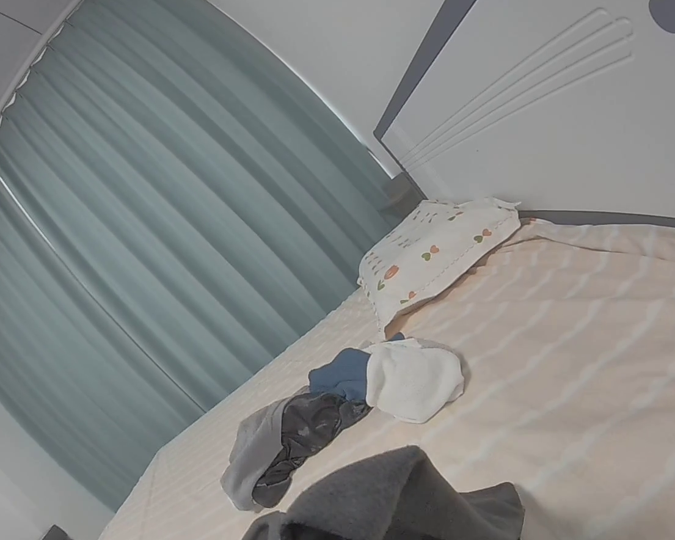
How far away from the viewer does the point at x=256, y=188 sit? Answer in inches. 63.3 in
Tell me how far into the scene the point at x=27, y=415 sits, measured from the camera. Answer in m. 1.623 m
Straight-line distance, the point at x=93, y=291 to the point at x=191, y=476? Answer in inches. 55.6 in
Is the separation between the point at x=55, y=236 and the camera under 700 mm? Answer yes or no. no
